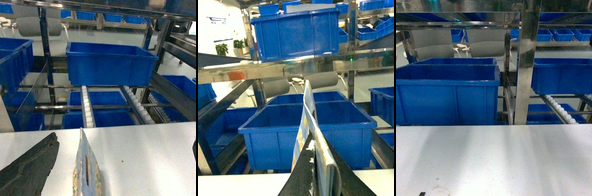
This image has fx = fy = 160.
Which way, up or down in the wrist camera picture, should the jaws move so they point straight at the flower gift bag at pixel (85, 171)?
down
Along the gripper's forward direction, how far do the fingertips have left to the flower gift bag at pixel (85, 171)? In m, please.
0.069 m
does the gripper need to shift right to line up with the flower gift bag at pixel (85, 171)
no
